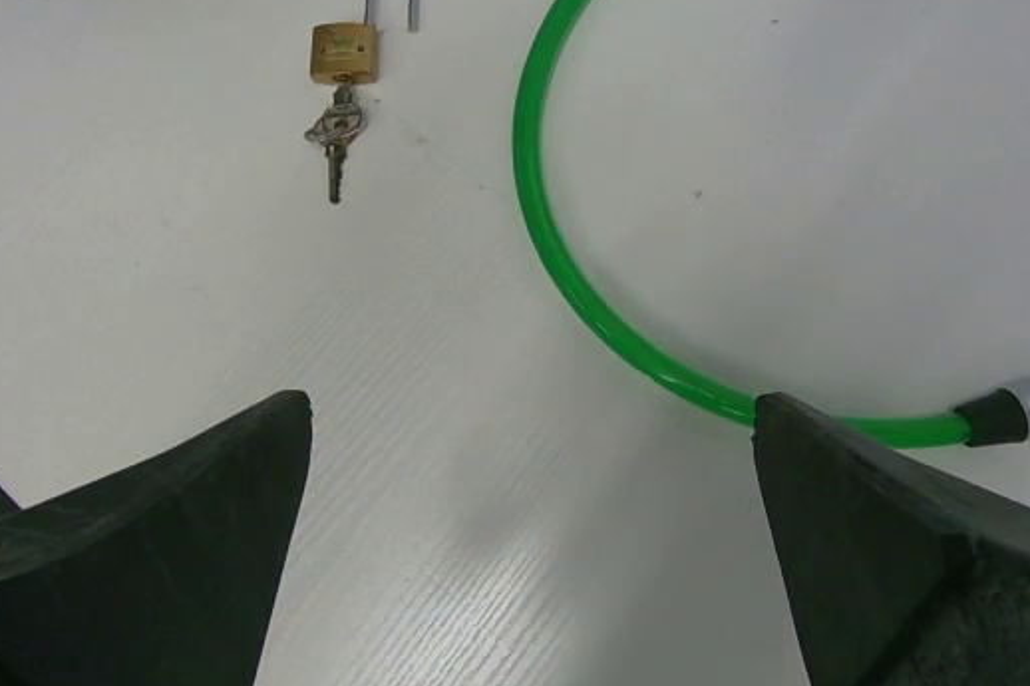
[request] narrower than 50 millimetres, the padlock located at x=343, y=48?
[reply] Yes.
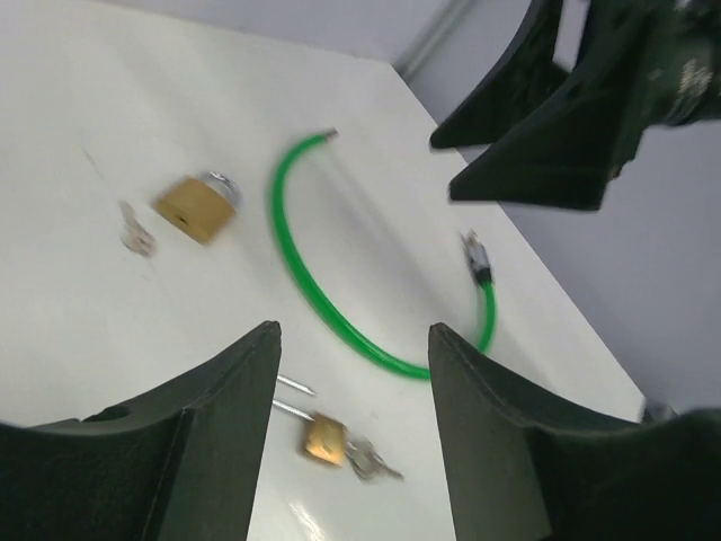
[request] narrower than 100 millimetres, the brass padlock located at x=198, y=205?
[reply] Yes.
